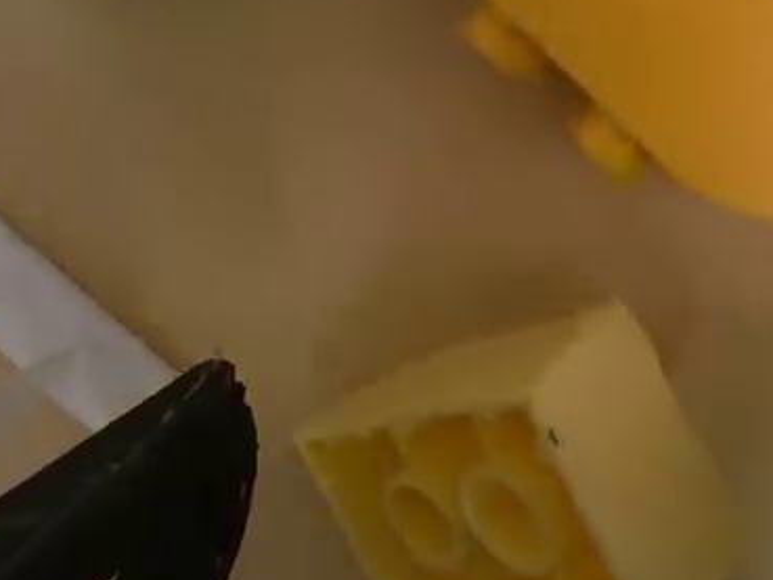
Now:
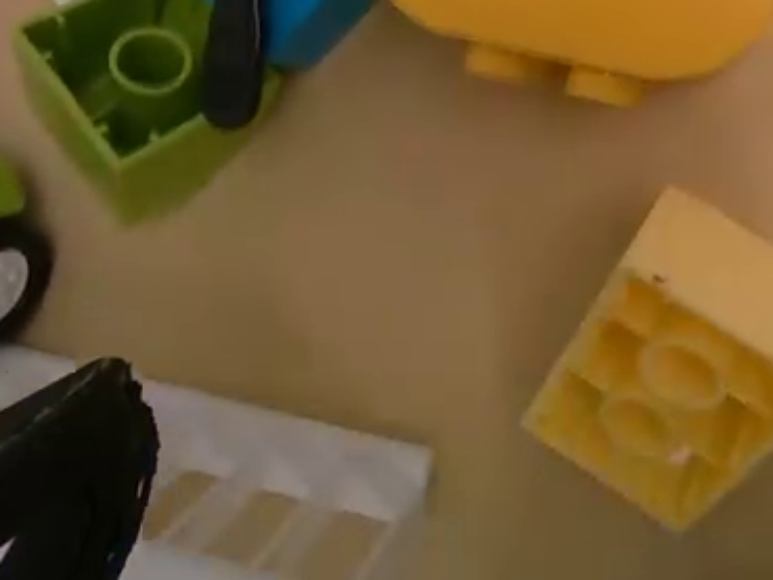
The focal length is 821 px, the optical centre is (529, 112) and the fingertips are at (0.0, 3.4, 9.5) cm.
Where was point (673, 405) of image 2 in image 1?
[473, 534]
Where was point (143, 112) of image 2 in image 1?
out of view
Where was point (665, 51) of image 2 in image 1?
[718, 169]
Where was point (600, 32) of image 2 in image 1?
[651, 93]
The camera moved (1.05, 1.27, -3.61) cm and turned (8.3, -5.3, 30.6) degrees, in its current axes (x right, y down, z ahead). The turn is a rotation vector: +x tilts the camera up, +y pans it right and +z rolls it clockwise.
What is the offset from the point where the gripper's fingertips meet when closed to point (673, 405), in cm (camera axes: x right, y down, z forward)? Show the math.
In image 1: (473, 534)
Lens distortion: small
Corrected for the turn = (473, 534) rotated by (-8.3, 5.3, -30.6) degrees = (823, 643)
Parallax in y = 643 - 405 = 238 px
Pixels from centre = 643 - 112 = 531 px
Depth = (focal length * move down - pixels from centre * move ahead) / parallax = (821 * 1.27 - 531 * (-3.61)) / 238 = (1042.67 - (-1916.91)) / 238 = 2959.58 / 238 = 12.4 cm
Right of the camera = (x - centre x) * depth / focal length = (673 - 529) * 12.4 / 821 = 2.2 cm
Down from the camera = (y - centre y) * depth / focal length = (405 - 112) * 12.4 / 821 = 4.4 cm
From the fingertips = (right, down, depth) - fingertips = (2.2, 4.4, 12.4) - (0.0, 3.4, 9.5) = (2.2, 1.0, 2.9) cm
Between the fingers? no
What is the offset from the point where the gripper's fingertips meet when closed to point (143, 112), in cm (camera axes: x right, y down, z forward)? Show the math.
In image 1: out of view, so can't triangulate
Depth by eye: about 14.4 cm
Right of the camera = (x - centre x) * depth / focal length = (143 - 529) * 14.4 / 821 = -6.8 cm
Down from the camera = (y - centre y) * depth / focal length = (112 - 112) * 14.4 / 821 = 0.0 cm
From the fingertips = (right, down, depth) - fingertips = (-6.8, 0.0, 14.4) - (0.0, 3.4, 9.5) = (-6.8, -3.4, 4.9) cm
Between the fingers? no
